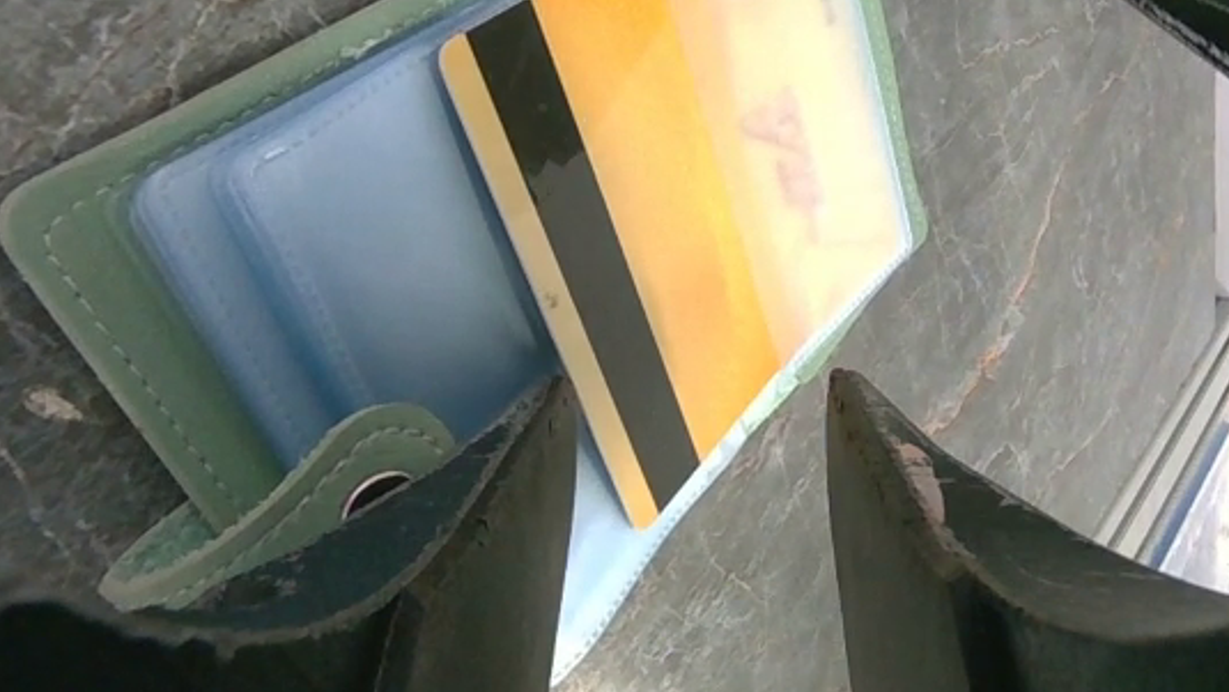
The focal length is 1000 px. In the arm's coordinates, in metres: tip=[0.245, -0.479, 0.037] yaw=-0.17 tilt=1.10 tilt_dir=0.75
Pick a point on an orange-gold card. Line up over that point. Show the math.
Orange-gold card: pixel (662, 102)
Spot straight below the gripper: (619, 381)
Gap right in the image ≈ 0.011 m
Gap up in the image ≈ 0.044 m
Image right, in the arm's axes = (cos(yaw), sin(yaw)) = (cos(-0.17), sin(-0.17)) = (0.986, -0.169)
Image up, in the arm's axes = (-sin(yaw), cos(yaw)) = (0.169, 0.986)
Move = gap right × image right + gap up × image up = 0.011 × (0.986, -0.169) + 0.044 × (0.169, 0.986) = (0.018, 0.042) m
Goal = tip + move = (0.245, -0.479) + (0.018, 0.042) = (0.263, -0.437) m
Distance to move = √(0.018² + 0.042²) = 0.046 m
Already lined up (within 0.02 m)? 0.046 ≥ 0.02, so no
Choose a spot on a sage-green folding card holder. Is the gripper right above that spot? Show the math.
Sage-green folding card holder: pixel (258, 511)
Spot straight below the gripper: (619, 381)
Gap right in the image ≈ -0.057 m
Gap up in the image ≈ -0.008 m
Image right, in the arm's axes = (cos(yaw), sin(yaw)) = (cos(-0.17), sin(-0.17)) = (0.986, -0.169)
Image up, in the arm's axes = (-sin(yaw), cos(yaw)) = (0.169, 0.986)
Move = gap right × image right + gap up × image up = -0.057 × (0.986, -0.169) + (-0.008) × (0.169, 0.986) = (-0.058, 0.002) m
Goal = tip + move = (0.245, -0.479) + (-0.058, 0.002) = (0.187, -0.477) m
Distance to move = √((-0.058)² + 0.002²) = 0.058 m
Lined up (within 0.02 m)? 0.058 ≥ 0.02, so no
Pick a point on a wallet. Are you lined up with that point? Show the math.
Wallet: pixel (269, 258)
Spot straight below the gripper: (619, 381)
Gap right in the image ≈ -0.055 m
Gap up in the image ≈ 0.023 m
Image right, in the arm's axes = (cos(yaw), sin(yaw)) = (cos(-0.17), sin(-0.17)) = (0.986, -0.169)
Image up, in the arm's axes = (-sin(yaw), cos(yaw)) = (0.169, 0.986)
Move = gap right × image right + gap up × image up = -0.055 × (0.986, -0.169) + 0.023 × (0.169, 0.986) = (-0.050, 0.032) m
Goal = tip + move = (0.245, -0.479) + (-0.050, 0.032) = (0.195, -0.447) m
Distance to move = √((-0.050)² + 0.032²) = 0.059 m
Lined up (within 0.02 m)? 0.059 ≥ 0.02, so no
